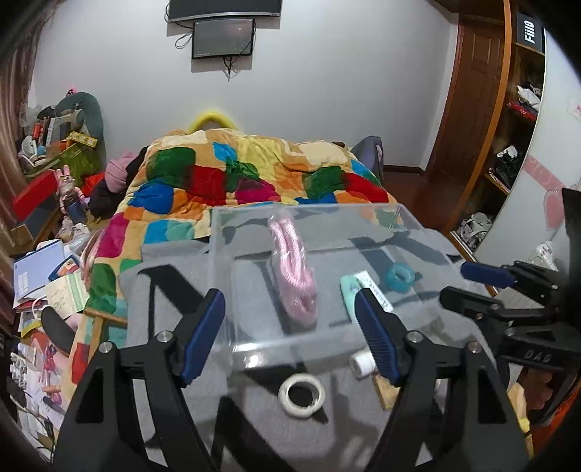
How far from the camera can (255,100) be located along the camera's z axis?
1383 mm

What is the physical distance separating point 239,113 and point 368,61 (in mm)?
1121

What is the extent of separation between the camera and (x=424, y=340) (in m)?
0.067

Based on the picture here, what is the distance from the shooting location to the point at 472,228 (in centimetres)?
117.5

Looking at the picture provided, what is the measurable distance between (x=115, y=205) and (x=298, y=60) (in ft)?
4.790

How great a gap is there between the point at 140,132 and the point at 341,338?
1.778 metres

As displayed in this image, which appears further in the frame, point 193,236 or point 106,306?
point 193,236

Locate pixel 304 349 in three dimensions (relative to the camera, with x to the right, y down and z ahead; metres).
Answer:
(0.011, 0.088, 0.156)

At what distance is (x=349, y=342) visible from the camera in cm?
17.6

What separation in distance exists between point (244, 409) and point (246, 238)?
19.1 centimetres

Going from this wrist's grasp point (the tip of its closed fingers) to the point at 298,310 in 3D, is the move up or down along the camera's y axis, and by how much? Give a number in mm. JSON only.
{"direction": "down", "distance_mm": 31}

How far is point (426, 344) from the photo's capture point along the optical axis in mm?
64

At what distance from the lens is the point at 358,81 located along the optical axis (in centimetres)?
142.6

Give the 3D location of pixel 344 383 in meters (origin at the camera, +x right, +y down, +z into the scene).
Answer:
(0.052, 0.142, 0.174)

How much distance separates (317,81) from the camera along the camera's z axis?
4.503 ft

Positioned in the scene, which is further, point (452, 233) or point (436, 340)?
point (452, 233)

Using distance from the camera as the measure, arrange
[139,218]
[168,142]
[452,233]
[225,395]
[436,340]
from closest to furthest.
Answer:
1. [225,395]
2. [436,340]
3. [139,218]
4. [168,142]
5. [452,233]

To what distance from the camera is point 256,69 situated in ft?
3.996

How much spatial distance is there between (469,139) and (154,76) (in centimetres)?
266.0

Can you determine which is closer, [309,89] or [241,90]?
[241,90]

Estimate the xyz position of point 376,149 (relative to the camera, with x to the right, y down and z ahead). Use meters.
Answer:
(0.699, -0.693, 1.615)

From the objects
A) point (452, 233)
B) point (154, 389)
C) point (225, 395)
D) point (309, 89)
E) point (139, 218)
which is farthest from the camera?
point (309, 89)

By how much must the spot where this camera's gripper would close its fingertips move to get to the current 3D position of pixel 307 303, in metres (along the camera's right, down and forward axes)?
(0.015, 0.025, 0.058)

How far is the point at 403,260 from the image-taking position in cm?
29.9

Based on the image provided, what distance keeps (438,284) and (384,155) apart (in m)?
2.115

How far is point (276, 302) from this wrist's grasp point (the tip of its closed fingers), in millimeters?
118

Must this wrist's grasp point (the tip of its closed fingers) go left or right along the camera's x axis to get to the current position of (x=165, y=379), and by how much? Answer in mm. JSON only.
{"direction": "left", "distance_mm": 39}
